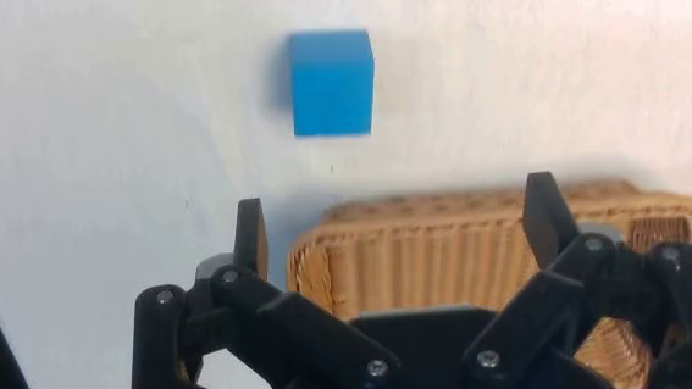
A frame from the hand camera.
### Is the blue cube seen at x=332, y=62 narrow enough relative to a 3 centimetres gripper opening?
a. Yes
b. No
b.

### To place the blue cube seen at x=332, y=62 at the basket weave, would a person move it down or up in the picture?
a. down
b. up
a.

